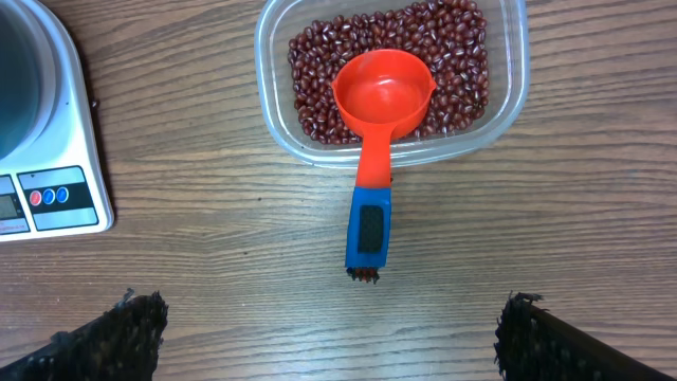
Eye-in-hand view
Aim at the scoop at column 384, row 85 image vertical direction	Up.
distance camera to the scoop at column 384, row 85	24.7 cm.
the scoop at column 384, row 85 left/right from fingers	3.4 cm right.
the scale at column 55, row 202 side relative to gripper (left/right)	Left.
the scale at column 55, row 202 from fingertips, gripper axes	25.7 cm left, 6.9 cm down, 20.3 cm forward.
